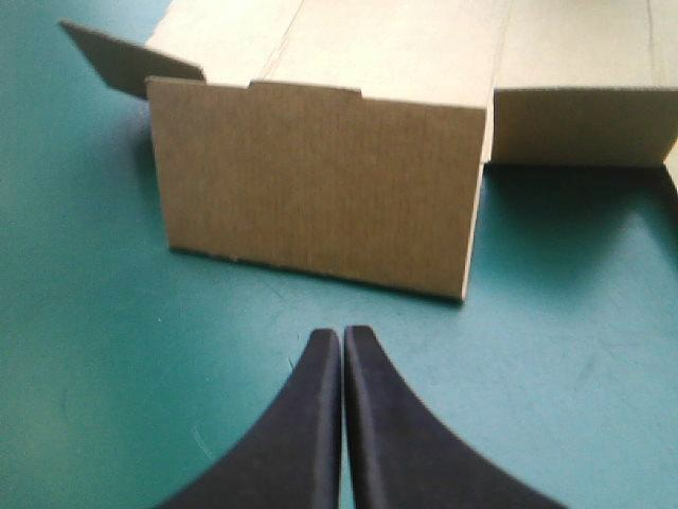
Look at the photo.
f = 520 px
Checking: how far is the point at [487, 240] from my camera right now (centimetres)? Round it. About 28 cm
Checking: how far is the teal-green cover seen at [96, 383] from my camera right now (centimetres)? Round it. About 24 cm
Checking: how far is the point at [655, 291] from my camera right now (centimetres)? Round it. About 26 cm
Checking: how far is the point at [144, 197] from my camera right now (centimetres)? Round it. About 31 cm
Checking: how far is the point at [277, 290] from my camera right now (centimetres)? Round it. About 26 cm
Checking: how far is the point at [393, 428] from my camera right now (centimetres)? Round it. About 8 cm
